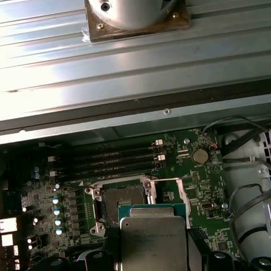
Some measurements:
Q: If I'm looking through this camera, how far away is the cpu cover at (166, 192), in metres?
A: 0.32 metres
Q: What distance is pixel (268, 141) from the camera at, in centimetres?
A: 31 centimetres
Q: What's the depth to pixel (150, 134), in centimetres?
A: 32 centimetres
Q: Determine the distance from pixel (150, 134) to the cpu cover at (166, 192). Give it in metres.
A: 0.08 metres
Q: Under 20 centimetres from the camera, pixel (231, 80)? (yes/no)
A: no
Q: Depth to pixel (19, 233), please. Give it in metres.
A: 0.30 metres
